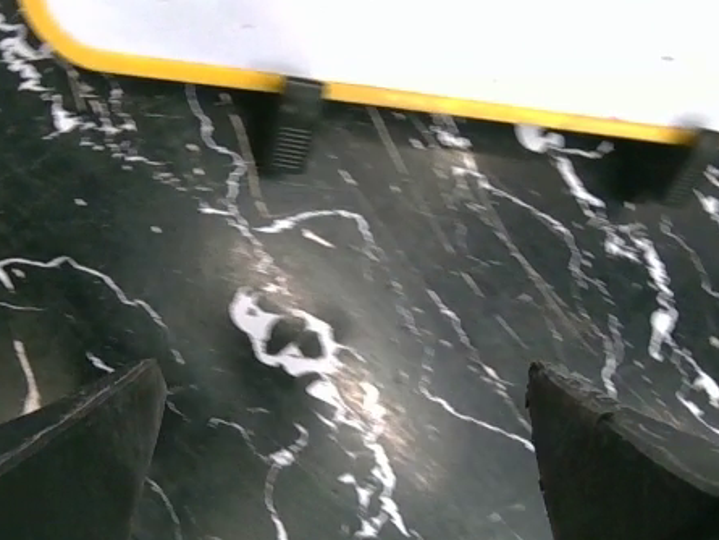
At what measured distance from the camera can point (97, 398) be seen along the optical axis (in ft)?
0.380

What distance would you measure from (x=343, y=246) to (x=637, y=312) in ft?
0.427

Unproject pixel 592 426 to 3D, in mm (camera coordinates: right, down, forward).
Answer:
(40, 27, 109)

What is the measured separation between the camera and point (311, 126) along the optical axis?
0.628ft

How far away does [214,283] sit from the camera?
0.694 feet

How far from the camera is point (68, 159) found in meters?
0.199

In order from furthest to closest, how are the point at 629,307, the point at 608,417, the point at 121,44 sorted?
the point at 629,307
the point at 121,44
the point at 608,417

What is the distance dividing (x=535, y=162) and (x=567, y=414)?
0.150 meters

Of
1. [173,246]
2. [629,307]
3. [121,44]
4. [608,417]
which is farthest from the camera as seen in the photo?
[629,307]

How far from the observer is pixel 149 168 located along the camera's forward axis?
0.676ft

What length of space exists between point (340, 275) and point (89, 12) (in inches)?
4.40

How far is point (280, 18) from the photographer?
7.26 inches

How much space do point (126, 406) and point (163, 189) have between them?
0.319 ft

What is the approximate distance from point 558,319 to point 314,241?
10.4 cm

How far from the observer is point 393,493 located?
230mm

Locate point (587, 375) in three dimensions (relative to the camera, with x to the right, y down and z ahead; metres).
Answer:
(0.093, 0.043, 0.256)

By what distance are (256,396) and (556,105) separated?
0.144 metres

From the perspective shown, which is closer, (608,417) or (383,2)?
(608,417)

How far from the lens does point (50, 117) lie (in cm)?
19.7

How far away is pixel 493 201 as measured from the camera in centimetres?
24.4

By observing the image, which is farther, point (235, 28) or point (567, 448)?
point (235, 28)

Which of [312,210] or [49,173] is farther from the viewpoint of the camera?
[312,210]

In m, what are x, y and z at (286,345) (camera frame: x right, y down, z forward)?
(-0.025, 0.026, 0.219)
